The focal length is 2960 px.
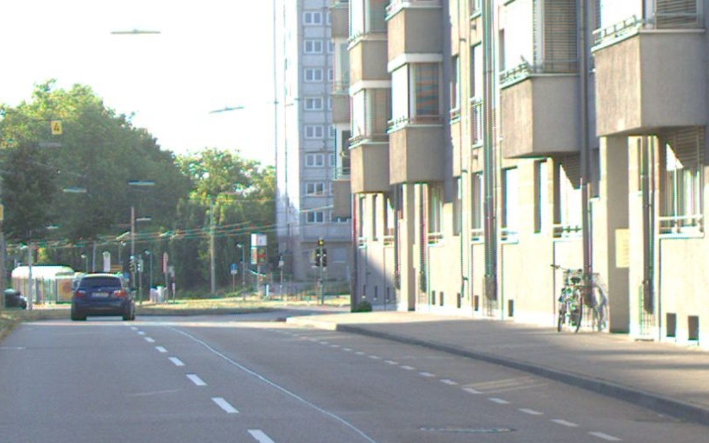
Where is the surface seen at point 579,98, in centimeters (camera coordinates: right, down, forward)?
(374, -203, 4930)

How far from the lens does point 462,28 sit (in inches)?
2683

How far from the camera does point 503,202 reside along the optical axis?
6352cm

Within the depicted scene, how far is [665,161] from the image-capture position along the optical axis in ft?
146

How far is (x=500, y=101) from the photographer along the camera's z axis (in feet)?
207

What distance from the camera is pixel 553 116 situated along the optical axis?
49.6m

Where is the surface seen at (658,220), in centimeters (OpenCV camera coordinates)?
(461, -2, 4502)

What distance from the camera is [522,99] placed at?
5940cm

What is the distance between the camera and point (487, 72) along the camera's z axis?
6468cm

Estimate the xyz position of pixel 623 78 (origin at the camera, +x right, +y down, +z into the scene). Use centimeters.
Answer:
(387, -205, 4285)

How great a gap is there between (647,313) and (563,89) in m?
4.36

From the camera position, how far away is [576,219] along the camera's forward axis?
52.8 metres

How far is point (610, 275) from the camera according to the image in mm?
48581
